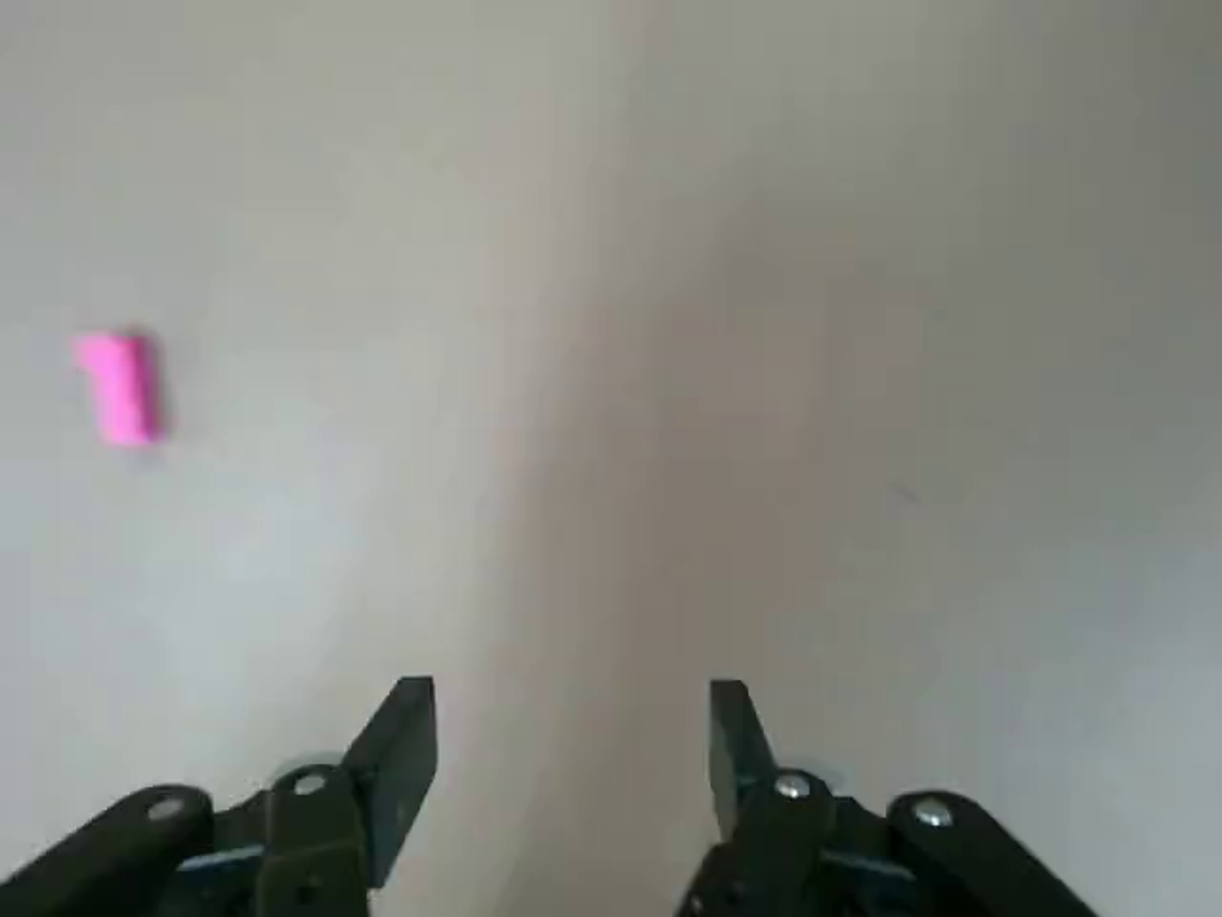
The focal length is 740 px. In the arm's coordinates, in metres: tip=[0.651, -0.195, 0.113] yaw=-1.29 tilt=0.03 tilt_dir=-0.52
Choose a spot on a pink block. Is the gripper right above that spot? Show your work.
Pink block: pixel (117, 362)
Spot straight below the gripper: (591, 573)
Offset right in the image ≈ -0.166 m
Offset up in the image ≈ 0.077 m
Image right, in the arm's axes = (cos(yaw), sin(yaw)) = (cos(-1.29), sin(-1.29)) = (0.277, -0.961)
Image up, in the arm's axes = (-sin(yaw), cos(yaw)) = (0.961, 0.277)
Move = offset right × image right + offset up × image up = -0.166 × (0.277, -0.961) + 0.077 × (0.961, 0.277) = (0.028, 0.181) m
New position = tip + move = (0.651, -0.195) + (0.028, 0.181) = (0.679, -0.014) m
Length of the move = √(0.028² + 0.181²) = 0.183 m
Lined up (within 0.02 m)? 0.183 ≥ 0.02, so no
